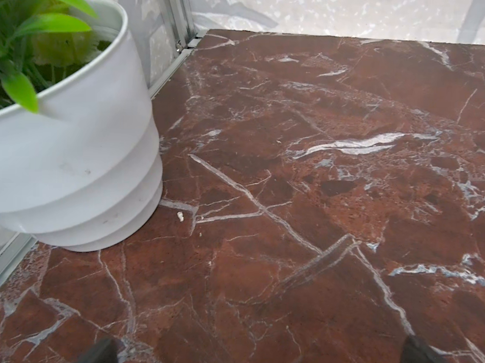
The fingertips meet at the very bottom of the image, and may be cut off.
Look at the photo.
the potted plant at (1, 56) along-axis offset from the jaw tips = 0.055 m.
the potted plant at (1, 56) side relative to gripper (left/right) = Left.
